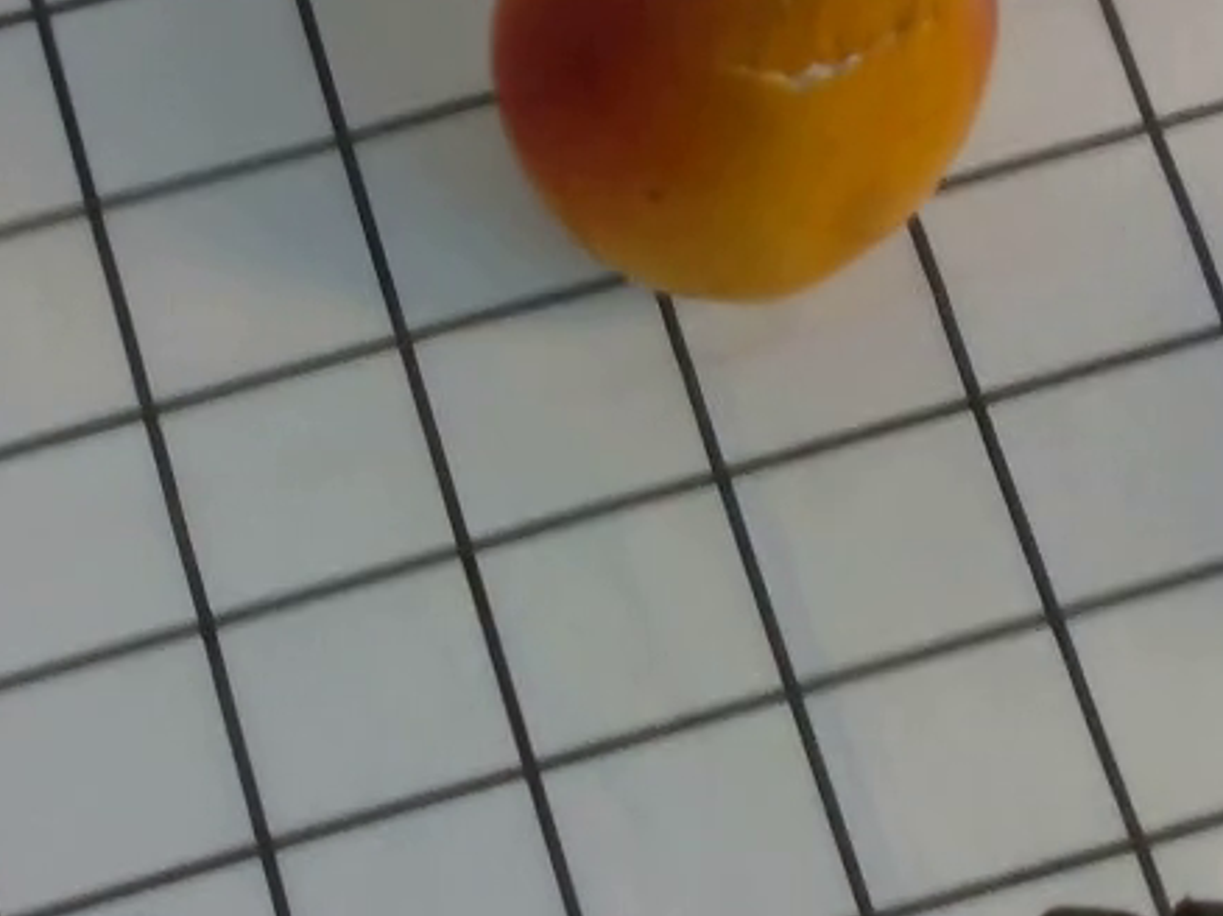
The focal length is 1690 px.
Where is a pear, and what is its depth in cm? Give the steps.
Pixel: (749, 87)
Edges: (501, 107), (978, 107)
Size in the image = 978 - 501 = 477 px
Physical size ≈ 8.5 cm
Depth = focal length * physical size / size in the image = 1690 * 8.5 / 477 = 30.1 cm
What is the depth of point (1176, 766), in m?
0.324
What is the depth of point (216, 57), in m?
0.362
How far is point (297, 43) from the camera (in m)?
0.363
